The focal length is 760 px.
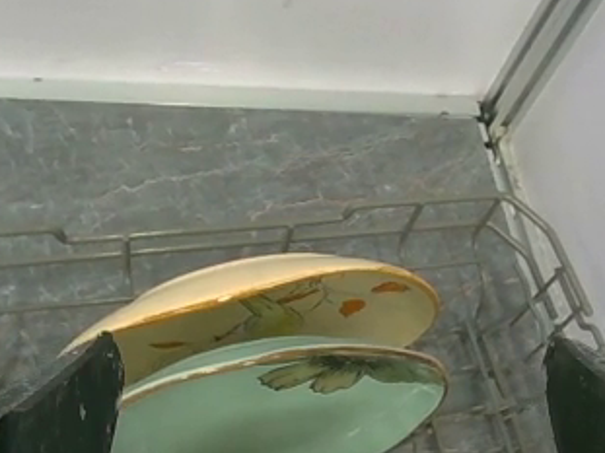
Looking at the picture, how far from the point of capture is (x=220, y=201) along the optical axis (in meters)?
0.566

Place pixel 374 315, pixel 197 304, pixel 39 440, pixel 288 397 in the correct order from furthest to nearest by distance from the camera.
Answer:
1. pixel 374 315
2. pixel 288 397
3. pixel 197 304
4. pixel 39 440

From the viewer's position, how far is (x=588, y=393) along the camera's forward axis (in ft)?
0.402

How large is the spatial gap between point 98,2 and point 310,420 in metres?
0.340

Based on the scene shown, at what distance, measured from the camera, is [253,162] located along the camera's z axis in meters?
0.592

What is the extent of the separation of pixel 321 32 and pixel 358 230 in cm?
16.4

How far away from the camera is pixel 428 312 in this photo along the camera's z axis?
1.307ft

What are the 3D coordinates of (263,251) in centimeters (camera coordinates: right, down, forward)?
(-2.7, 1.9, 55.0)

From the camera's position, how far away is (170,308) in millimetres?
309

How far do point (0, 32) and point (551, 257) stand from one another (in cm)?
45.0

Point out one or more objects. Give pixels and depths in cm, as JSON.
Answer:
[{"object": "dish rack", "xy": [170, 242], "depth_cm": 54.0}]

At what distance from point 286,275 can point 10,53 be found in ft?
1.229

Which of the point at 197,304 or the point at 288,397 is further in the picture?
the point at 288,397

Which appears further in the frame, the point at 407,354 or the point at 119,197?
the point at 119,197

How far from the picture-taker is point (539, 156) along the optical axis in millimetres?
654

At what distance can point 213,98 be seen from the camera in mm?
617

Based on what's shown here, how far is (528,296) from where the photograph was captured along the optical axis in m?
0.569

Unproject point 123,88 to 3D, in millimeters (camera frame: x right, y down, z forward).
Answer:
(-139, -107, 605)
